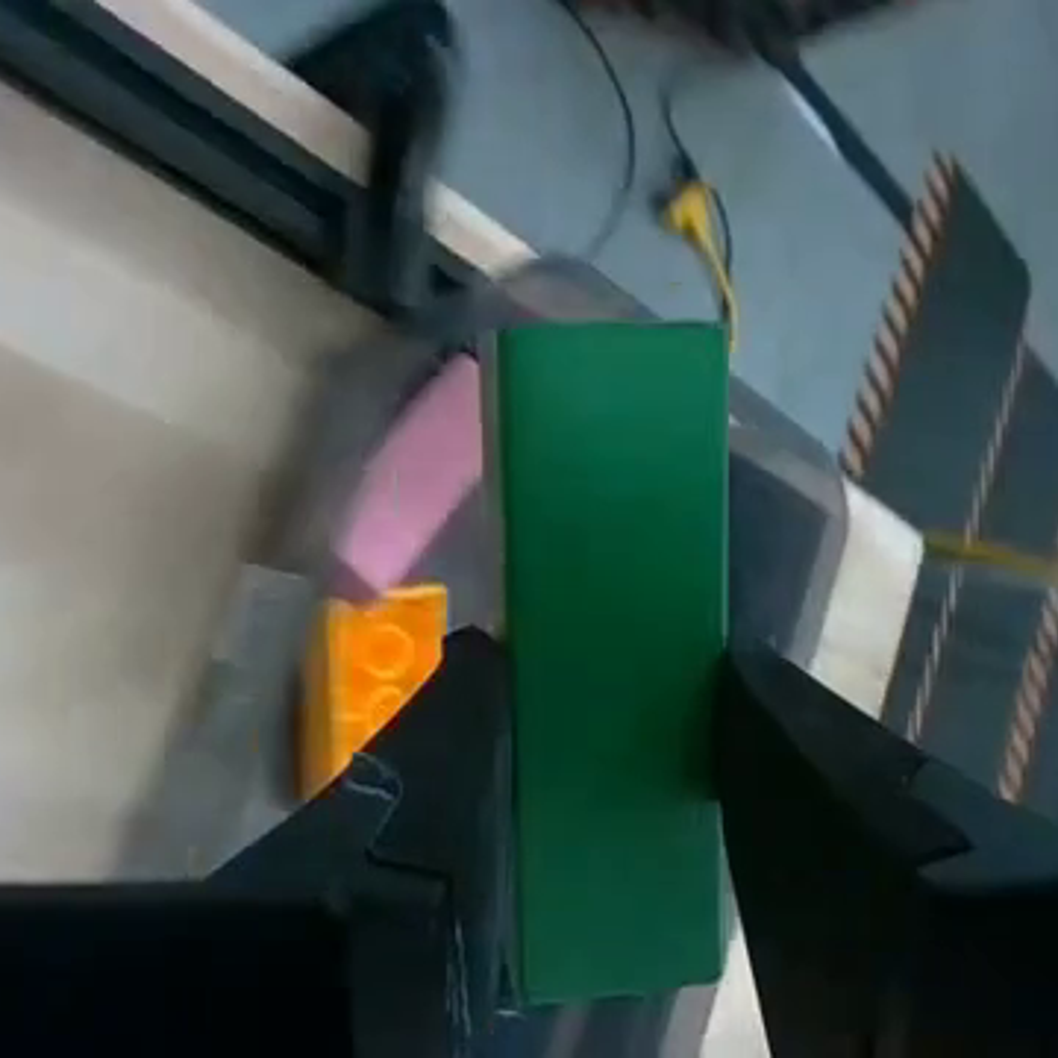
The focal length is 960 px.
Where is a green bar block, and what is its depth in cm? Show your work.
Pixel: (609, 386)
Endpoints: (611, 324), (611, 994)
Apparent size = 994 − 324 = 670 px
Real size ≈ 7.0 cm
Depth = focal length × real size ÷ apparent size = 960 × 7.0 ÷ 670 = 10.0 cm
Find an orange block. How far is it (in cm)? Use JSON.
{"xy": [374, 659], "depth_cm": 24.4}
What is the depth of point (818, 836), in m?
0.072
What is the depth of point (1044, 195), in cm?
223.0
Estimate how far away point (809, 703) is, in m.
0.086
